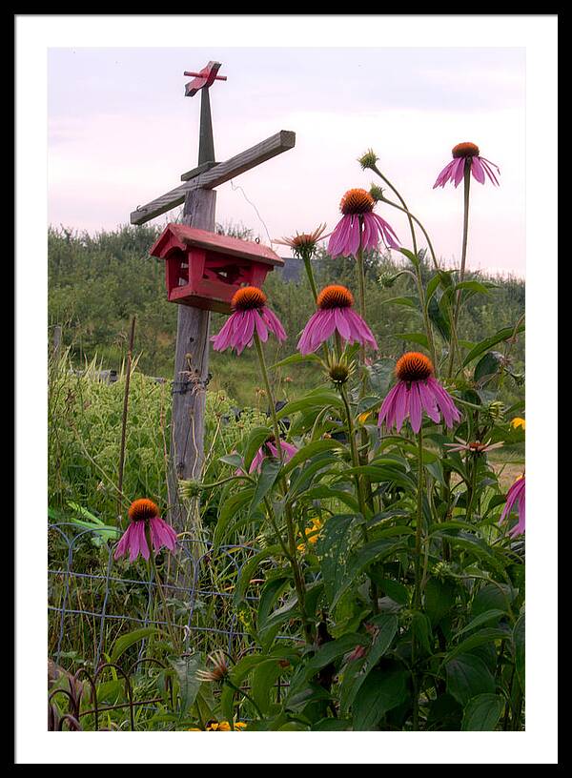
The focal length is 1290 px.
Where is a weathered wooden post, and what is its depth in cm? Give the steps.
Pixel: (188, 314)
Edge pixels: (176, 527), (218, 62)
Span in pixels = sqrt((218 - 176)^2 + (527 - 62)^2) = 467 px
Real span: about 109.8 cm
Distance = focal length * real span / span in pixels = 1290 * 109.8 / 467 = 303.3 cm
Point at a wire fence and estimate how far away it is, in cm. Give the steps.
Pixel: (135, 597)
Edge pixels: (50, 591), (257, 599)
Span in pixels = sqrt((257 - 50)^2 + (599 - 591)^2) = 207 px
Real span: about 47.7 cm
Distance = focal length * real span / span in pixels = 1290 * 47.7 / 207 = 297.3 cm
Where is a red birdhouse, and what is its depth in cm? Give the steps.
Pixel: (210, 266)
Edge pixels: (152, 255), (281, 266)
Span in pixels = sqrt((281 - 152)^2 + (266 - 255)^2) = 129 px
Real span: about 28.9 cm
Distance = focal length * real span / span in pixels = 1290 * 28.9 / 129 = 289.0 cm
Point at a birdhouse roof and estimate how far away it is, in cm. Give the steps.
Pixel: (214, 244)
Edge pixels: (159, 236), (283, 260)
Span in pixels = sqrt((283 - 159)^2 + (260 - 236)^2) = 126 px
Real span: about 27.8 cm
Distance = focal length * real span / span in pixels = 1290 * 27.8 / 126 = 284.6 cm
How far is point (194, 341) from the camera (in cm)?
301.9
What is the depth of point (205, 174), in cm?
301.3
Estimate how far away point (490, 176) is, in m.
2.097
